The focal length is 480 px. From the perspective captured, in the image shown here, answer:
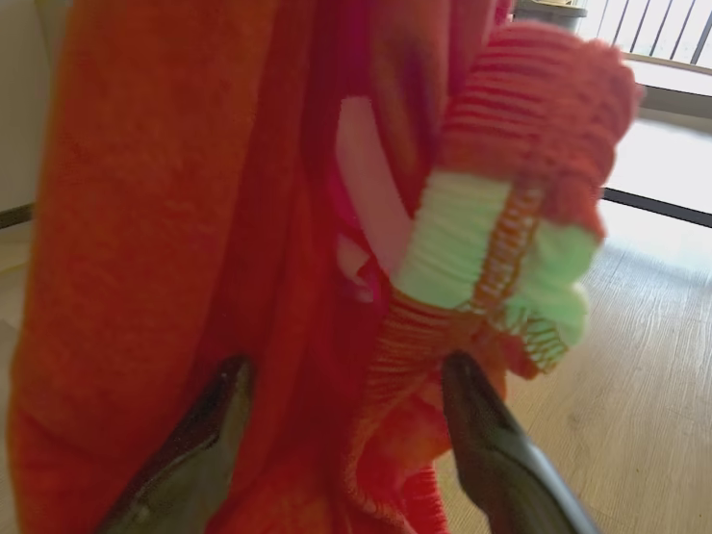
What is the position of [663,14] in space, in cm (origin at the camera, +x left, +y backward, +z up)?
(-176.8, -277.8, 145.0)

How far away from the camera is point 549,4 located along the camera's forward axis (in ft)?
8.429

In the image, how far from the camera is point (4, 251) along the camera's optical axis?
1.116m

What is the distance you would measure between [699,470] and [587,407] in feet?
0.592

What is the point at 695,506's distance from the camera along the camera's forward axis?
2.210 feet

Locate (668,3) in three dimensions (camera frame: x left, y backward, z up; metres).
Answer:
(-1.783, -2.757, 1.506)

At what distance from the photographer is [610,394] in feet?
2.827

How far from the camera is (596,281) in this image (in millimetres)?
1206

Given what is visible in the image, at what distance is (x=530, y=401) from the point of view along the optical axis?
83.1 cm

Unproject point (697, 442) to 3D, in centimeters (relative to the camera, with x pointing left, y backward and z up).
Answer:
(-56.8, -77.9, -29.2)

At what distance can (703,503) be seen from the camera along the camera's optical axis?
680 millimetres

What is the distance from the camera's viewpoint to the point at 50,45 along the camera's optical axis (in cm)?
112.4

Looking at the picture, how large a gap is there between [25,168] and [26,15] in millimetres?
365

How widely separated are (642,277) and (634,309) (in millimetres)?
179

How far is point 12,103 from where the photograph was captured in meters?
1.131
